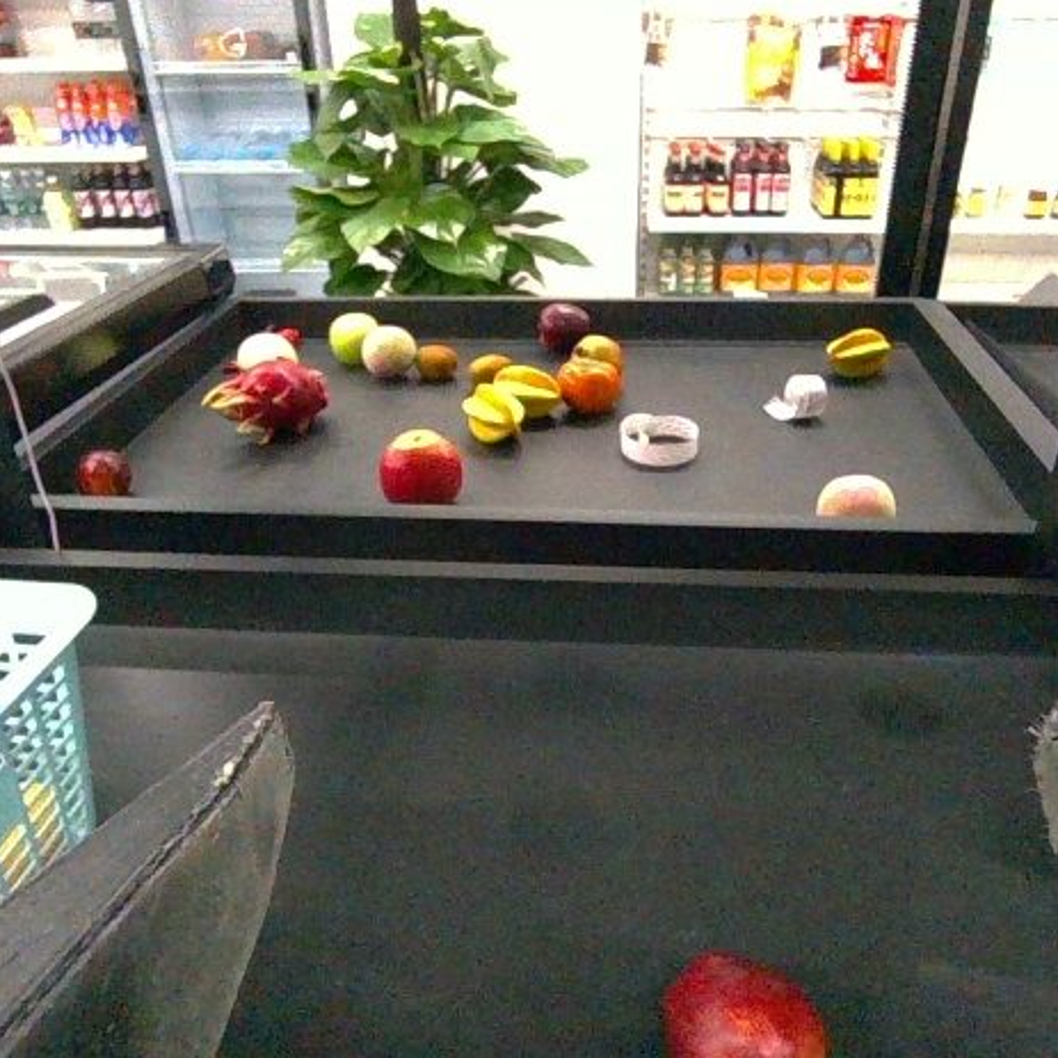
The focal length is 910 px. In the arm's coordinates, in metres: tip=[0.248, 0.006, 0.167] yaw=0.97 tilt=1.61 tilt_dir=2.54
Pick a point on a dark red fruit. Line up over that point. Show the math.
Dark red fruit: pixel (743, 1011)
Spot straight below the gripper: below the picture
Gap right in the picture ≈ 0.072 m
Gap up in the picture ≈ 0.222 m
Picture right, in the arm's axes = (cos(yaw), sin(yaw)) = (cos(0.97), sin(0.97)) = (0.565, 0.825)
Picture up, in the arm's axes = (-sin(yaw), cos(yaw)) = (-0.825, 0.565)
Move = gap right × picture right + gap up × picture up = 0.072 × (0.565, 0.825) + 0.222 × (-0.825, 0.565) = (-0.142, 0.185) m
New position = tip + move = (0.248, 0.006) + (-0.142, 0.185) = (0.106, 0.191) m
Length of the move = √((-0.142)² + 0.185²) = 0.233 m
Lined up to begin with (within 0.02 m)? 0.233 ≥ 0.02, so no
